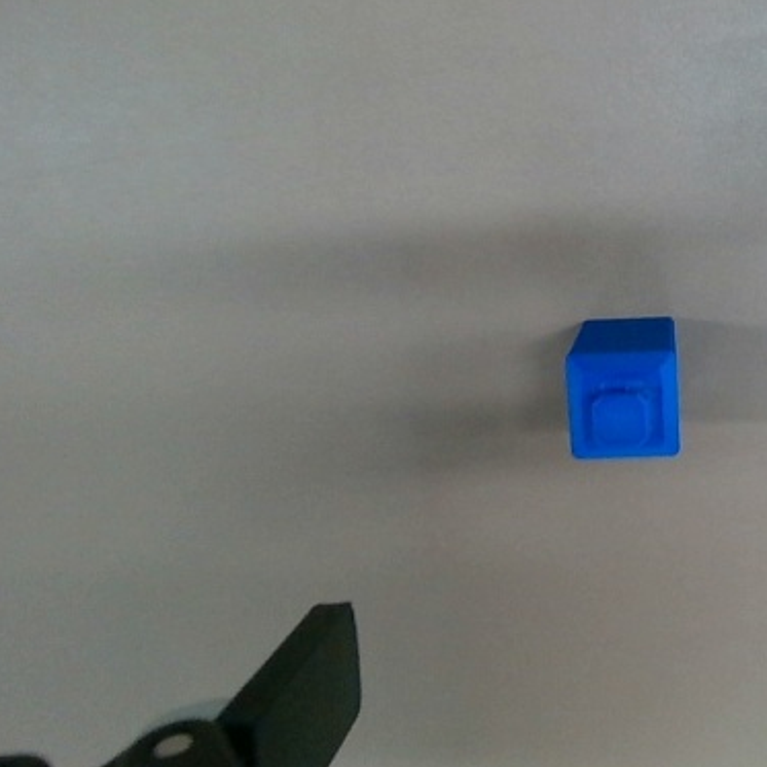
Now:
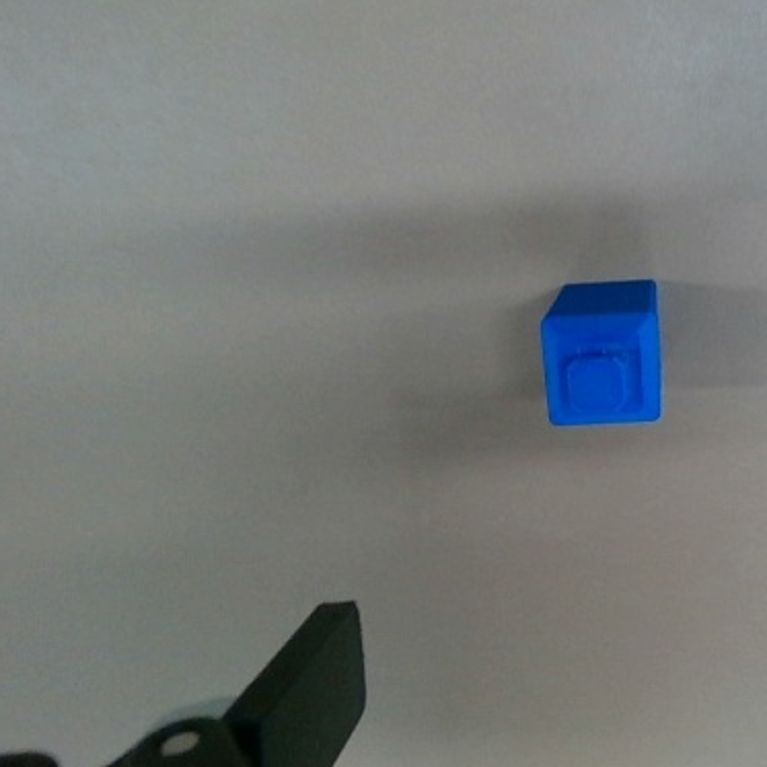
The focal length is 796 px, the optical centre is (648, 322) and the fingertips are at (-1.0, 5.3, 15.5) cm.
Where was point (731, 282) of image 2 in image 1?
[746, 321]
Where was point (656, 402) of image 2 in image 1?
[676, 436]
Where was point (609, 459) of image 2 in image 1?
[626, 490]
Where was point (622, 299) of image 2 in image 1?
[644, 338]
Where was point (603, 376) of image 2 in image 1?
[626, 412]
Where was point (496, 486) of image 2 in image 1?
[514, 513]
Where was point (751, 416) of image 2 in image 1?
[766, 448]
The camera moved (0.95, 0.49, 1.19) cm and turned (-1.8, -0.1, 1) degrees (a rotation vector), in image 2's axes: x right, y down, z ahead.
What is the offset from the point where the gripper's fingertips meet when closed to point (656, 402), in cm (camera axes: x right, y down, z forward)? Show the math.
Same point in image 1: (676, 436)
Lens distortion: small
Without the rotation = (676, 436) rotated by (1.8, 0.1, -1) degrees = (679, 410)
Shift in x = 679 - 656 = 23 px
Pixels from centre = 679 - 648 = 31 px
Depth = (focal length × move right - pixels from centre × move ahead) / shift = (796 × 0.95 - 31 × 1.19) / 23 = (756.2 - 36.89) / 23 = 719.31 / 23 = 31.3 cm
Right of the camera = (x - centre x) × depth / focal length = (656 - 648) × 31.3 / 796 = 0.3 cm
Down from the camera = (y - centre y) × depth / focal length = (402 - 322) × 31.3 / 796 = 3.1 cm
Offset = (right, down, depth) - fingertips = (0.3, 3.1, 31.3) - (-1.0, 5.3, 15.5) = (1.3, -2.2, 15.8) cm
Would the fingertips close on that exact spot? no
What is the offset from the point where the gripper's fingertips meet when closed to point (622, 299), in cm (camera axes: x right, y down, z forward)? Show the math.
Same point in image 1: (644, 338)
Lens distortion: small
Without the rotation = (644, 338) rotated by (1.8, 0.1, -1) degrees = (645, 313)
Shift in x = 645 - 622 = 23 px
Pixels from centre = 645 - 648 = -3 px
Depth = (focal length × move right - pixels from centre × move ahead) / shift = (796 × 0.95 - (-3) × 1.19) / 23 = (756.2 - (-3.57)) / 23 = 759.77 / 23 = 33.0 cm
Right of the camera = (x - centre x) × depth / focal length = (622 - 648) × 33.0 / 796 = -1.1 cm
Down from the camera = (y - centre y) × depth / focal length = (299 - 322) × 33.0 / 796 = -1.0 cm
Offset = (right, down, depth) - fingertips = (-1.1, -1.0, 33.0) - (-1.0, 5.3, 15.5) = (-0.1, -6.3, 17.5) cm
Would the fingertips close on that exact spot? no
